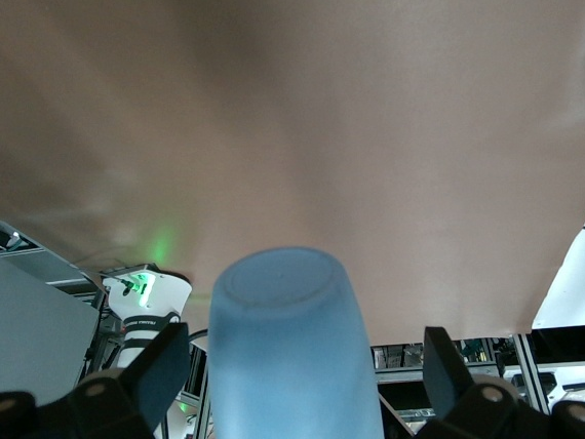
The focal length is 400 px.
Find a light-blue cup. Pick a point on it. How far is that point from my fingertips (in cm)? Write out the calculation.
Where the fingertips would meet: pixel (306, 347), depth ≈ 16.4 cm
Light-blue cup: pixel (290, 357), depth ≈ 15.8 cm
Ahead = object depth − fingertip depth = 15.8 − 16.4 = -0.6 cm
Right of the fingertips ≈ -0.6 cm
Down from the fingertips ≈ 0.2 cm
Distance = √(ahead² + right² + down²) = √((-0.6)² + (-0.6)² + 0.2²) = 0.9 cm
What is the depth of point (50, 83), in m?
0.529
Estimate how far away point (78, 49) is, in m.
0.490
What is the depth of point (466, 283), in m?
1.026
